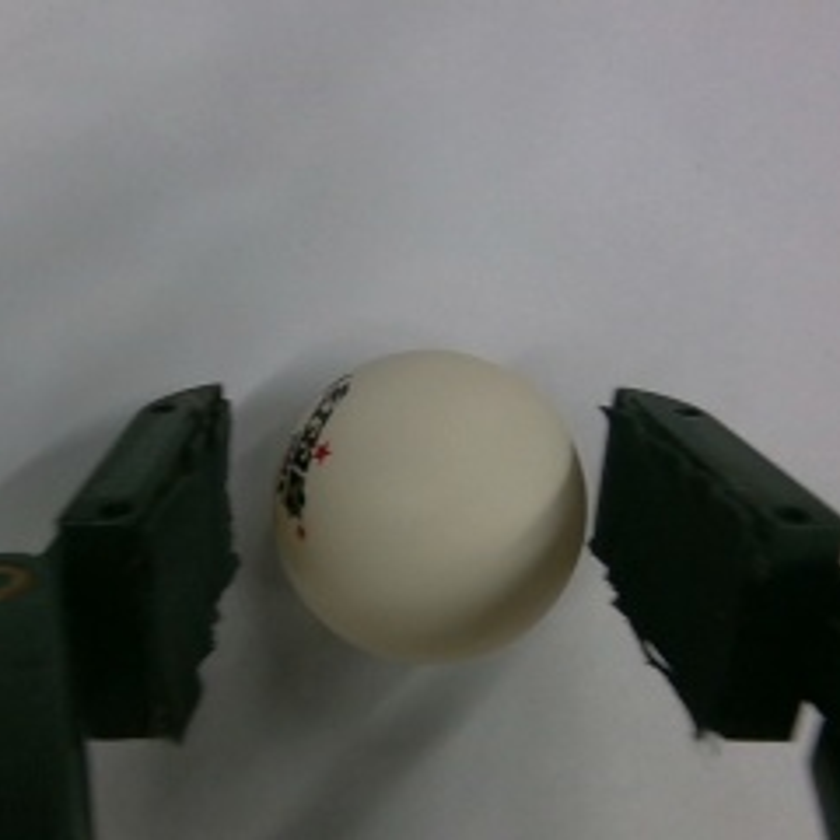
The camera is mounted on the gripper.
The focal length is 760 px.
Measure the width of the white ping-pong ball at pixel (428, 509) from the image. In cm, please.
Approximately 3.3cm.

